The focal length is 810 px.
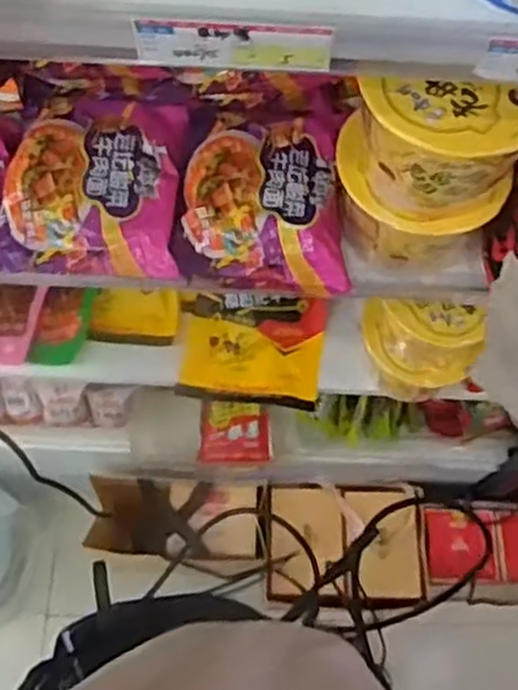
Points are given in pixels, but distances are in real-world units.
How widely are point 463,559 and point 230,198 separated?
925 millimetres

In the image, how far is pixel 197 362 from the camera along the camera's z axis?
0.946 meters

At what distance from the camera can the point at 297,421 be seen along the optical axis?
116.7 cm

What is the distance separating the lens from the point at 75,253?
0.627m

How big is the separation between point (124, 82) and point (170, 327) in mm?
366

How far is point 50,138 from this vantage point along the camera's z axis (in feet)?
2.093

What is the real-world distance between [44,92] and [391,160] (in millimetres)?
317

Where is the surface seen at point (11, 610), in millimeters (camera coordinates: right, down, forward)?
(-429, 446, 1500)

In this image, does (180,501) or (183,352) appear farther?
(180,501)

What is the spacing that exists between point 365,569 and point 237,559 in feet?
0.675

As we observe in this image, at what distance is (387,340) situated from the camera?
86.3 centimetres

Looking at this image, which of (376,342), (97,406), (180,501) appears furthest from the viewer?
(180,501)

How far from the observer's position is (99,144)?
0.639 meters

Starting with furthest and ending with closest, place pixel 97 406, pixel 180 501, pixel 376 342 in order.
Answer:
1. pixel 180 501
2. pixel 97 406
3. pixel 376 342

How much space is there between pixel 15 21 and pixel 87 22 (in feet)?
0.123

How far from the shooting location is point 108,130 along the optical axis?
64.4cm

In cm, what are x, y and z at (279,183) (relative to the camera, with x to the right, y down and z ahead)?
(1.6, -13.0, 63.0)

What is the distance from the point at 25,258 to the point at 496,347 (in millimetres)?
395

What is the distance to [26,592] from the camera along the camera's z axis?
1.515 meters

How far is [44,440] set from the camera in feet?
4.059

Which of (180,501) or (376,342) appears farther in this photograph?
(180,501)

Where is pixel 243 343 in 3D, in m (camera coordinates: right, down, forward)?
(-0.018, -0.007, 0.960)
